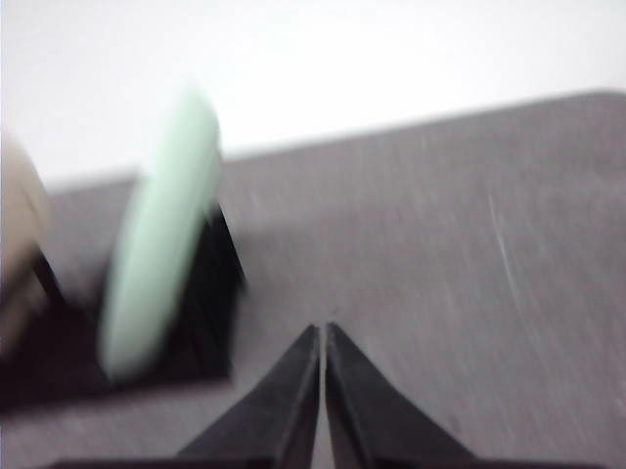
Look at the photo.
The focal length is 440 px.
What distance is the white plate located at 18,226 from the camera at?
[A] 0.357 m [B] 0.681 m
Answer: A
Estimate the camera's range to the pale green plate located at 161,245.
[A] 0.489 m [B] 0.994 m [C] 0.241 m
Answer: C
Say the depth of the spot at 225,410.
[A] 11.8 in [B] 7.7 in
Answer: A
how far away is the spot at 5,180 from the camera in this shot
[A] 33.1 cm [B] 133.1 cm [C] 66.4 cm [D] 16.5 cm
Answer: A
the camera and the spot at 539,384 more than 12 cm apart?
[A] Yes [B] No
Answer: A
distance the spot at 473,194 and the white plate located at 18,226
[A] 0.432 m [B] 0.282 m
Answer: A
